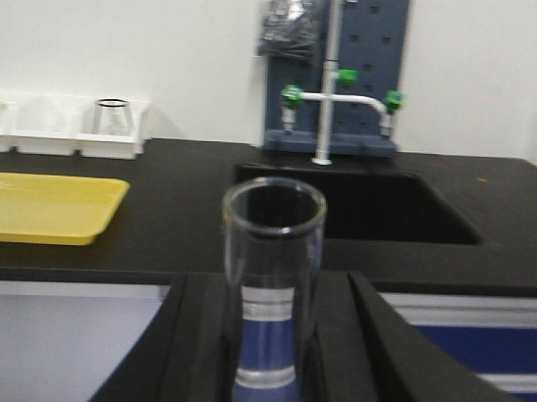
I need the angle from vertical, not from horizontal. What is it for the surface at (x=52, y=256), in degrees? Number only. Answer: 90
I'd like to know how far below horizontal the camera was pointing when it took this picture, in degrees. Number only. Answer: 24
